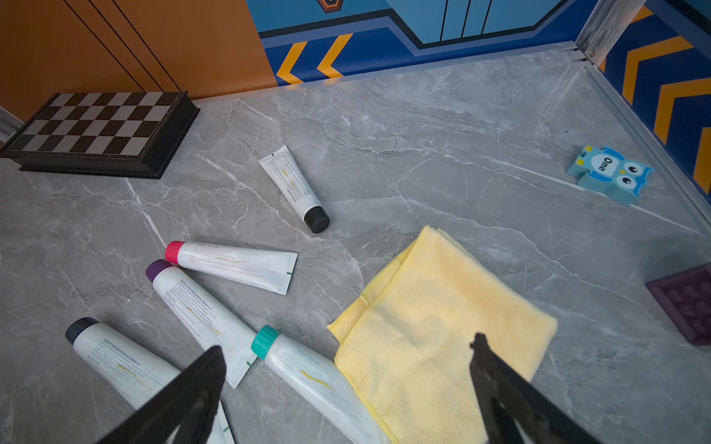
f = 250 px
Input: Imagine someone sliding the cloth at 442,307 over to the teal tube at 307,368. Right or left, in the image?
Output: Left.
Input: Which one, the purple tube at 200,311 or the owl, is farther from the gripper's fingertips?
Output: The owl.
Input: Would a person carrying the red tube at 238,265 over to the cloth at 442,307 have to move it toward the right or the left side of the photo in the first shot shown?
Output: Right.
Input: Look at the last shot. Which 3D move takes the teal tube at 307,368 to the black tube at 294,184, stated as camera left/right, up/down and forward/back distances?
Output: 1.4 inches to the left, then 6.9 inches up, then 4.0 inches forward.
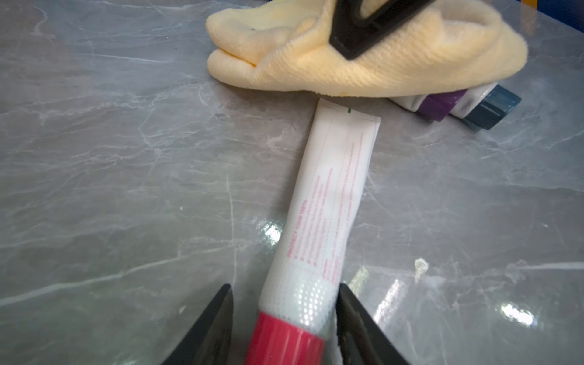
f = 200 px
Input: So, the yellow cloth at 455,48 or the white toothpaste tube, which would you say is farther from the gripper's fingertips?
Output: The yellow cloth.
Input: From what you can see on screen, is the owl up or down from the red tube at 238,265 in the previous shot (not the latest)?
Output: Up.
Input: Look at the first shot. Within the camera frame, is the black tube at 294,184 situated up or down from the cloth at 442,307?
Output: Up.
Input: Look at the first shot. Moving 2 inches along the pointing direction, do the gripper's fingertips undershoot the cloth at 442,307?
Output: Yes.
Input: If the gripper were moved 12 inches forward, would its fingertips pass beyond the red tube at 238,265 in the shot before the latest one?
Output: Yes.
